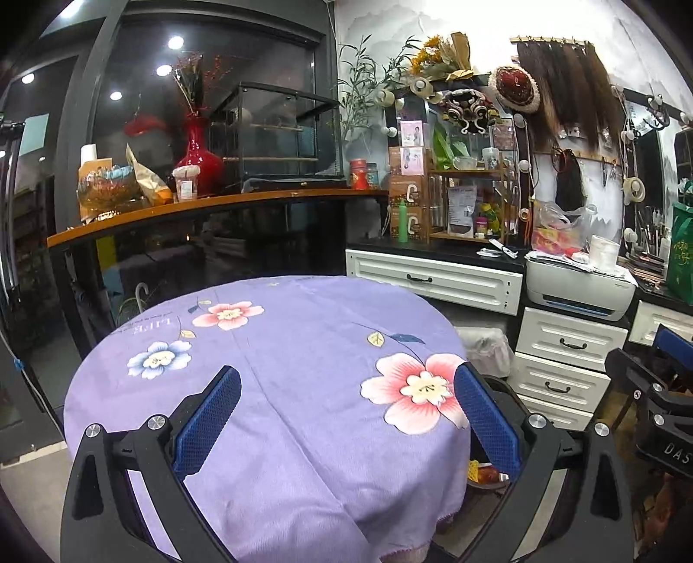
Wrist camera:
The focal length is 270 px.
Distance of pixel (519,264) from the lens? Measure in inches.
29.5 in

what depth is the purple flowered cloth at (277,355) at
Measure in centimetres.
40.1 cm

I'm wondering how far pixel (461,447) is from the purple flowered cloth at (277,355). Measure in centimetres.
29.6 cm

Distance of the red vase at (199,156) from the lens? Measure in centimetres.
90.7 cm

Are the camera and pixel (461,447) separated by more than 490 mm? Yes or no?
no

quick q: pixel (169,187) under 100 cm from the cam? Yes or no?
yes

